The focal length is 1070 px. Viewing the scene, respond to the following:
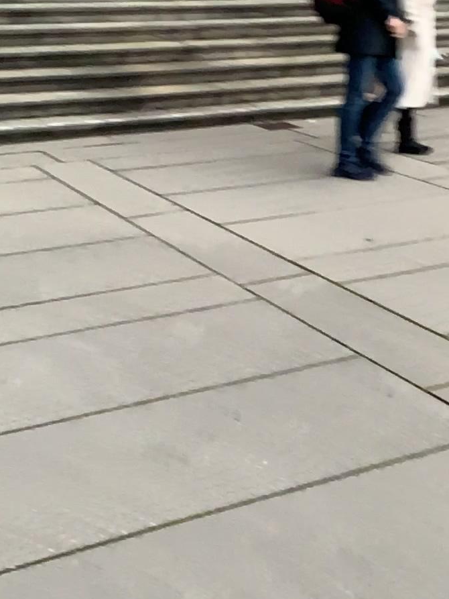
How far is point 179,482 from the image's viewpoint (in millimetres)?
3048

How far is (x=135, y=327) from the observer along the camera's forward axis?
4195 mm

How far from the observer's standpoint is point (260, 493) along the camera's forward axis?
3.00 meters

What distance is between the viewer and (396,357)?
155 inches

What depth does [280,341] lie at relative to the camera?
13.3 feet

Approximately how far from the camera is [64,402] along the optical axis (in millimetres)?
3543

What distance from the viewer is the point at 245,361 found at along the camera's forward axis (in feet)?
12.7

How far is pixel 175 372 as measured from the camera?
3784 mm

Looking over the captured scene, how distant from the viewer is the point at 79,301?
4.46 m
